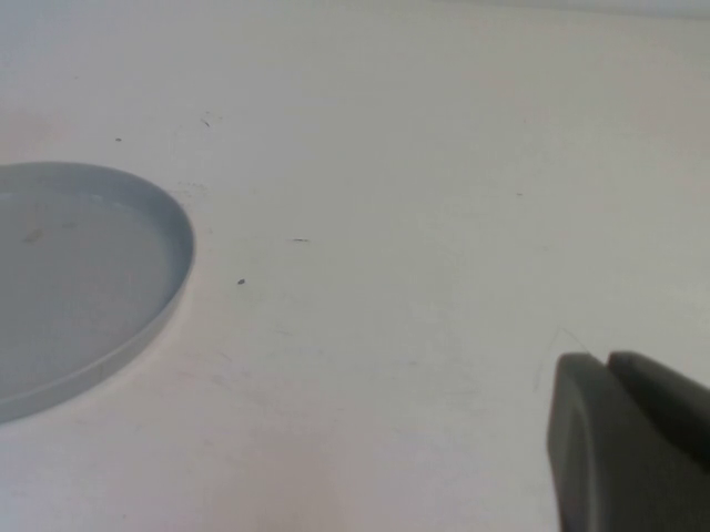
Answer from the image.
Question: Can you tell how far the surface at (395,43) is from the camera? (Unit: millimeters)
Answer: 575 mm.

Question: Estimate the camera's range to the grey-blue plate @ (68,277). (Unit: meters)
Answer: 0.327 m.

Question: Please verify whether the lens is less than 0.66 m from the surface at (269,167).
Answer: Yes.

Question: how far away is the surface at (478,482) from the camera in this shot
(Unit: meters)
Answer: 0.254 m.

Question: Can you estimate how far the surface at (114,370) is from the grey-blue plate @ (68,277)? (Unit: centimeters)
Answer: 7.0 cm.

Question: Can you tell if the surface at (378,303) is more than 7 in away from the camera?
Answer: Yes.

